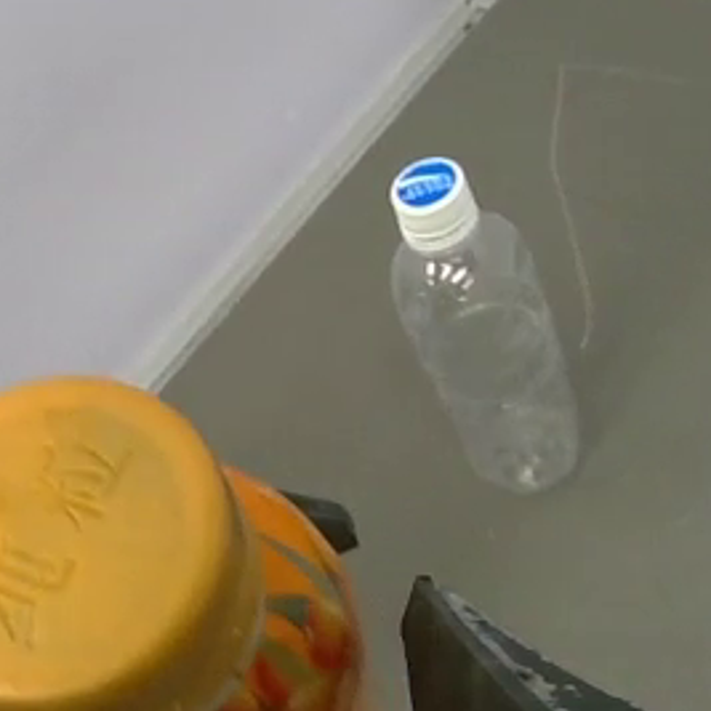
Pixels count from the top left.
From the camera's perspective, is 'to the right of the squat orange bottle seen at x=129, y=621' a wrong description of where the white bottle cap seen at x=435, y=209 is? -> no
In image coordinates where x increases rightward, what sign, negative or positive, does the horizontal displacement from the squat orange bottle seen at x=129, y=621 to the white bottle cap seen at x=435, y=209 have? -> positive
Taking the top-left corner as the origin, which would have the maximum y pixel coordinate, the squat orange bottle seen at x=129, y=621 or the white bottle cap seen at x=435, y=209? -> the squat orange bottle
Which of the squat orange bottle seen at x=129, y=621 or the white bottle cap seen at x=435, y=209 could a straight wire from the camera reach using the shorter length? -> the squat orange bottle
